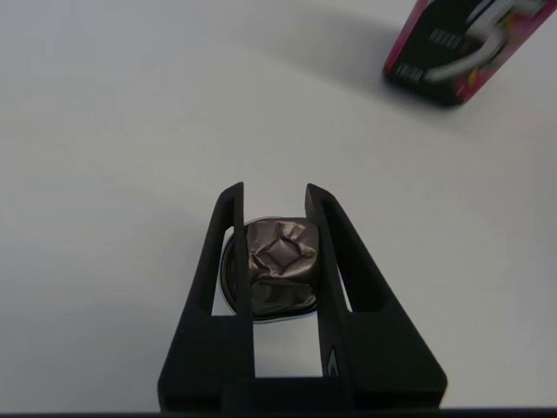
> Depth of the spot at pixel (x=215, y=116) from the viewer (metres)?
0.174 m
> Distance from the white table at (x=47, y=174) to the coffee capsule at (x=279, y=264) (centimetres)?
11.8 cm
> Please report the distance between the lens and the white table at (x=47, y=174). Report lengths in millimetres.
154 mm
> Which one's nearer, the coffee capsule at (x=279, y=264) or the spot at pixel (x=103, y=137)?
The coffee capsule at (x=279, y=264)
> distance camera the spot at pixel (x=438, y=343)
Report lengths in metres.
0.149 m
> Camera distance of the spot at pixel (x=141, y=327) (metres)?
0.137 m
